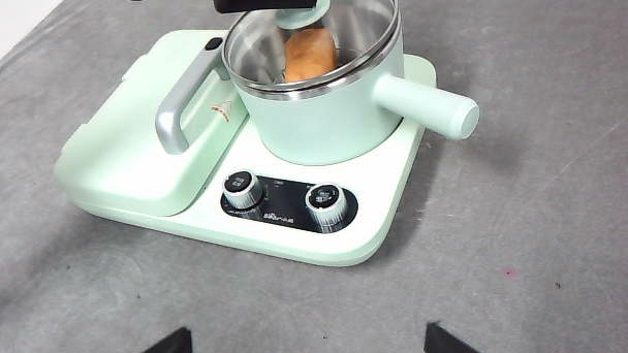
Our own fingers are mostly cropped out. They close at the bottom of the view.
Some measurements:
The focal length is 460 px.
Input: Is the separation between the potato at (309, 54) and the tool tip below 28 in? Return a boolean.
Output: True
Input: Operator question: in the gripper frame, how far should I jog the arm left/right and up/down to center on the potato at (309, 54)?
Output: Right by 0.1 in, then up by 2.7 in
